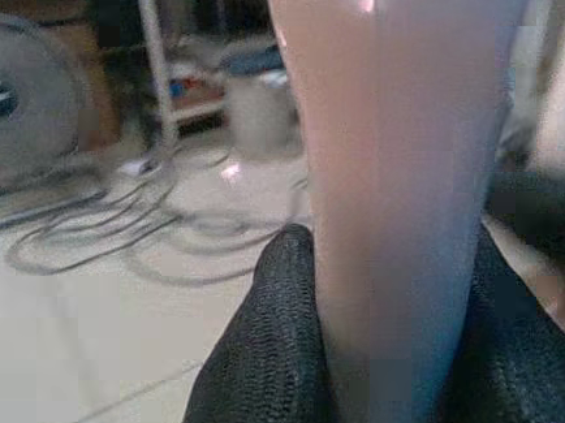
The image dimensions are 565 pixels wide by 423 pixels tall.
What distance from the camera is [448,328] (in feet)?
0.204

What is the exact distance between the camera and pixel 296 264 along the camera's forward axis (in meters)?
0.070

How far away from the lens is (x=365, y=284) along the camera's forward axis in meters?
0.060

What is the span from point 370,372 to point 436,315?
0.46 inches

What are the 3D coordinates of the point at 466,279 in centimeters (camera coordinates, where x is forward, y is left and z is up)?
(6.0, -2.2, -0.8)

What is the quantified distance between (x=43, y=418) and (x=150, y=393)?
0.548 ft

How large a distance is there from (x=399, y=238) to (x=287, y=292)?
1.7 cm

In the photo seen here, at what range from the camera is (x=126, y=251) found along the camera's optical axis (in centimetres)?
125.6

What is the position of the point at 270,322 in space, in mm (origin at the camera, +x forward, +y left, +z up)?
(62, 1, -13)

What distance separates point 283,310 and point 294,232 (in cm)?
1.7

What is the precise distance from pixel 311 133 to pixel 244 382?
1.09 inches

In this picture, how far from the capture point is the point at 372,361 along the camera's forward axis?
2.53 inches

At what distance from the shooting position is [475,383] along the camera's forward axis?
0.197 ft

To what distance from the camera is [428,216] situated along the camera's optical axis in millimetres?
55

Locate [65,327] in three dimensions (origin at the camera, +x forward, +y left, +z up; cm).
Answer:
(105.4, 41.1, -22.2)

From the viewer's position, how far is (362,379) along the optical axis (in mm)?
66

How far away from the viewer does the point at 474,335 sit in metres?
0.063
